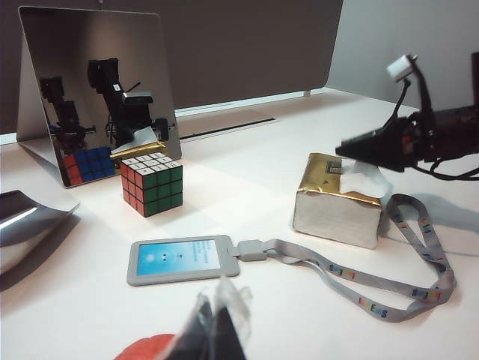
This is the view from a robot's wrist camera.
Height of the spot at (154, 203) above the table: 0.6 in
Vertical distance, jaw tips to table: 6.4 in
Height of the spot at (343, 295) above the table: 0.0 in
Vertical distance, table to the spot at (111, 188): 0.0 in
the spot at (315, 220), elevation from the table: 0.9 in
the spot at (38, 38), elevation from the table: 7.5 in
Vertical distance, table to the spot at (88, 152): 1.5 in
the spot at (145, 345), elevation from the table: 2.5 in
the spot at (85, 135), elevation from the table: 2.5 in
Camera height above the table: 9.4 in
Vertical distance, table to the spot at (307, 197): 2.0 in
